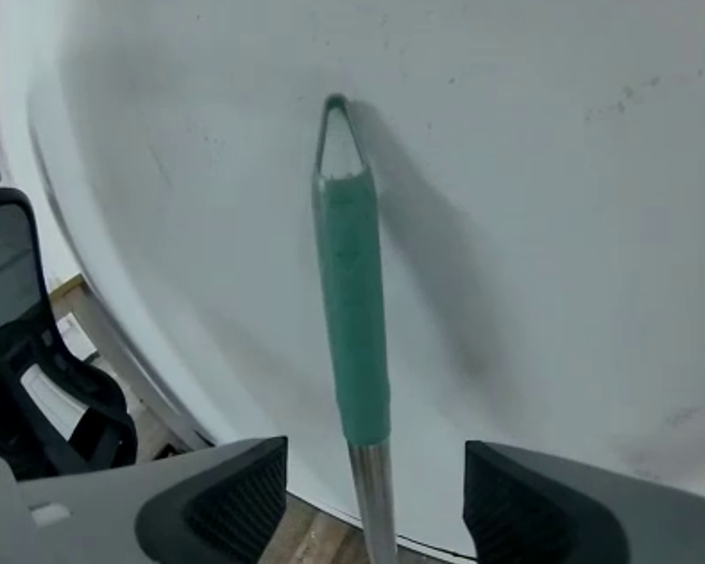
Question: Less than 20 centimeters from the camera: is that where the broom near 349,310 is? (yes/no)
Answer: Yes.

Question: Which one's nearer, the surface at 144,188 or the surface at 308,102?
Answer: surface at 308,102

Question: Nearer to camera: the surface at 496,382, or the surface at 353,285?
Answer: surface at 353,285

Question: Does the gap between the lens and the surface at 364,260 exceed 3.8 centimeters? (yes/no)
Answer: Yes.

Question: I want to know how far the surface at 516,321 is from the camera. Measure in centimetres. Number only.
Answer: 8.8

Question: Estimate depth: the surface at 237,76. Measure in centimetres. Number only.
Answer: 9.9

